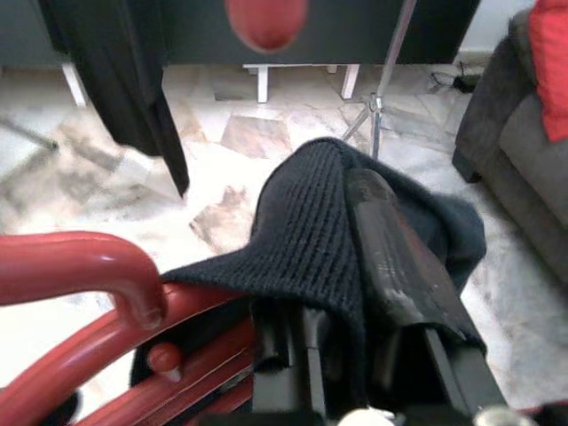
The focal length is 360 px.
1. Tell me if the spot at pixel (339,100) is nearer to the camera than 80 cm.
No.
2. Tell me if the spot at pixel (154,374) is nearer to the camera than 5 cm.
No.
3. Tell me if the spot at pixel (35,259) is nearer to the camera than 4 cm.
No.
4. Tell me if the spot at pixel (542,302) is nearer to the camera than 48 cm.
No.
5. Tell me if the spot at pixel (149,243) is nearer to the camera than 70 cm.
No.
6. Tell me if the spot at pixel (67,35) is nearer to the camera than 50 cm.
No.
